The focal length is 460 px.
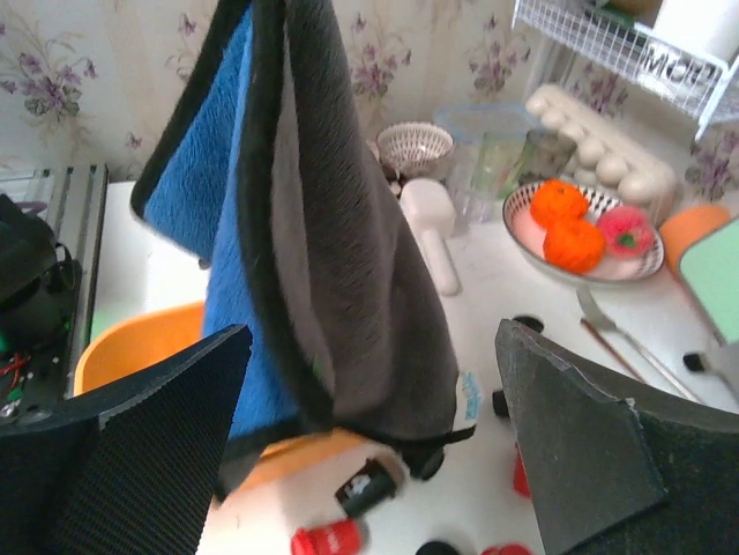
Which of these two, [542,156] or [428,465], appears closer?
[428,465]

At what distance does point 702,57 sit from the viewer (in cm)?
37.9

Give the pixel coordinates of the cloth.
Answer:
(306, 230)

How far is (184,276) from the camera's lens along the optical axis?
20.28 inches

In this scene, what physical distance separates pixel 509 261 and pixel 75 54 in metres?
0.60

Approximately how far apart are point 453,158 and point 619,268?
26.8 cm

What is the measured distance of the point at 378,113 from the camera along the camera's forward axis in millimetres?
748

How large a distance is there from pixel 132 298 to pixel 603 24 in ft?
1.88

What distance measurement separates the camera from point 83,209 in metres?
0.58

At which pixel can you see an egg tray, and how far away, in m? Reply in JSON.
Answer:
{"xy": [601, 156], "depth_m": 0.648}

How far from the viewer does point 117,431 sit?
7.5cm

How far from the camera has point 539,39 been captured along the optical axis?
29.58 inches

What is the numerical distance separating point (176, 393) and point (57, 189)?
2.146 ft

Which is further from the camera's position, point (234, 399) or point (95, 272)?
point (95, 272)

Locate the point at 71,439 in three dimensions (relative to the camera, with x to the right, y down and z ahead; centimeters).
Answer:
(-4.3, 2.3, 6.4)

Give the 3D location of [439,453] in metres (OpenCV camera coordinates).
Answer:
(0.054, 0.139, 0.364)

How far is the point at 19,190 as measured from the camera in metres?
0.59

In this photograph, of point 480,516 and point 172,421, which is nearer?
point 172,421

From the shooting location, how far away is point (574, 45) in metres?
0.52
